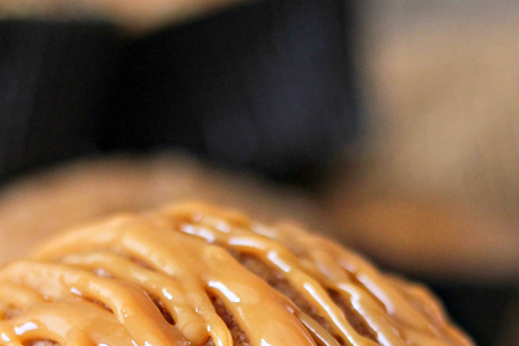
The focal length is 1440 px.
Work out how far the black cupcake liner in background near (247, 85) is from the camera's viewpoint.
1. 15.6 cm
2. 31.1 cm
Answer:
2
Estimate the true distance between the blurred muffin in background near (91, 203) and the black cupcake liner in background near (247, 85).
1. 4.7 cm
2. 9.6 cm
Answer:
1
